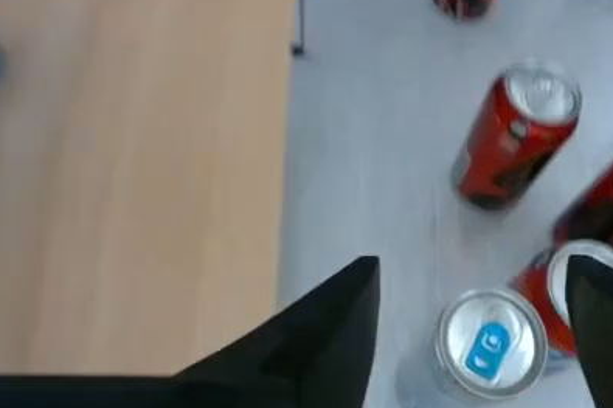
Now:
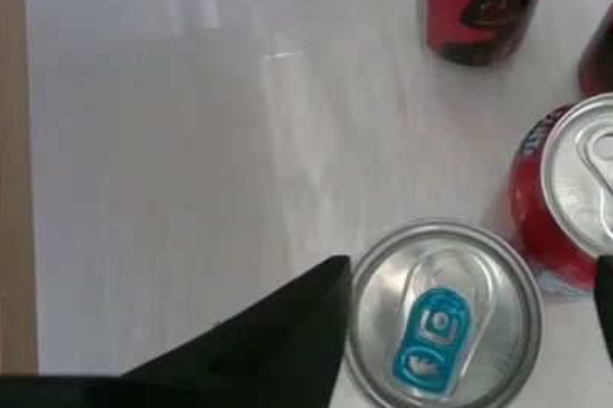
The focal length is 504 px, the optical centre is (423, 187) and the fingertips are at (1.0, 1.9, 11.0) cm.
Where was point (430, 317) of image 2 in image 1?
[488, 337]
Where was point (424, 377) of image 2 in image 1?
[480, 368]
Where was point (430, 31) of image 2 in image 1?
[465, 182]
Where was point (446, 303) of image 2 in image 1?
[497, 331]
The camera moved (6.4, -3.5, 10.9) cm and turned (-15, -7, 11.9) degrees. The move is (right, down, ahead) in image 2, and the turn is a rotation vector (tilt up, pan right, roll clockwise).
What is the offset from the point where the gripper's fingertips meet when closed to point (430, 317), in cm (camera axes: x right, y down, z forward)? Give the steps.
Same point in image 1: (488, 337)
Lens distortion: small
Corrected for the turn = (488, 337) rotated by (15, 7, -11.9) degrees = (564, 181)
Parallax in y = 181 − 317 = -136 px
Pixels from centre = 181 − 187 = -6 px
Depth = (focal length × move down − pixels from centre × move ahead) ÷ parallax = (504 × (-3.5) − (-6) × 10.9) ÷ (-136) = (-1764 − (-65.4)) ÷ (-136) = -1698.6 ÷ (-136) = 12.5 cm
Right of the camera = (x − centre x) × depth ÷ focal length = (430 − 423) × 12.5 ÷ 504 = 0.2 cm
Down from the camera = (y − centre y) × depth ÷ focal length = (317 − 187) × 12.5 ÷ 504 = 3.2 cm
Offset = (right, down, depth) − fingertips = (0.2, 3.2, 12.5) − (1.0, 1.9, 11.0) = (-0.8, 1.3, 1.5) cm
Between the fingers? maybe
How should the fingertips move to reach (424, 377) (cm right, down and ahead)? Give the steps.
Same point in image 1: (480, 368)
Lens distortion: small
Corrected for the turn = (480, 368) rotated by (15, 7, -11.9) degrees = (561, 211)
Parallax in y = 211 − 377 = -166 px
Pixels from centre = 211 − 187 = 24 px
Depth = (focal length × move down − pixels from centre × move ahead) ÷ parallax = (504 × (-3.5) − 24 × 10.9) ÷ (-166) = (-1764 − 261.6) ÷ (-166) = -2025.6 ÷ (-166) = 12.2 cm
Right of the camera = (x − centre x) × depth ÷ focal length = (424 − 423) × 12.2 ÷ 504 = 0.0 cm
Down from the camera = (y − centre y) × depth ÷ focal length = (377 − 187) × 12.2 ÷ 504 = 4.6 cm
Offset = (right, down, depth) − fingertips = (0.0, 4.6, 12.2) − (1.0, 1.9, 11.0) = (-1.0, 2.7, 1.2) cm
Between the fingers? no
